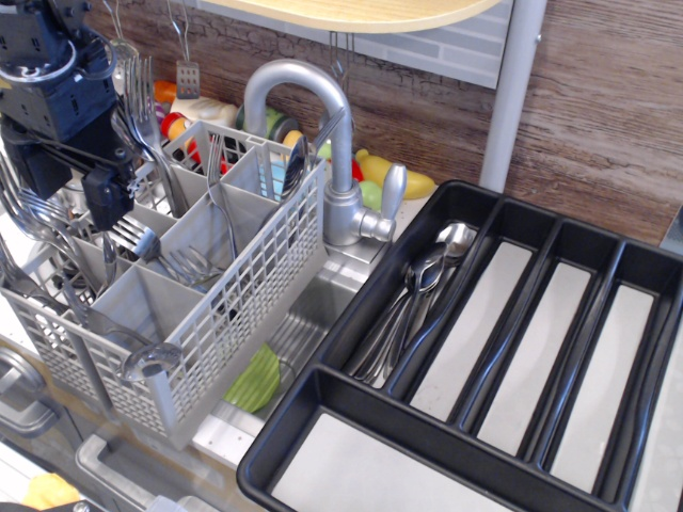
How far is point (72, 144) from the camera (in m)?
0.35
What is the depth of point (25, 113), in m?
0.35
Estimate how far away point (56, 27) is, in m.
0.32
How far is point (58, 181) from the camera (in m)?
0.42
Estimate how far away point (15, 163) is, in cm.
39.3
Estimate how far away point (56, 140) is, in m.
0.35
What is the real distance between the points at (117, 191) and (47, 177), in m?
0.07
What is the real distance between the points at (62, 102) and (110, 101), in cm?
3.5
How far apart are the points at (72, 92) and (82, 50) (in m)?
0.02
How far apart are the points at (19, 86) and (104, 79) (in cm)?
4.4
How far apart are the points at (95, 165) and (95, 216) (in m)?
0.04
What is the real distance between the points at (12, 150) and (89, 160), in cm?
5.2
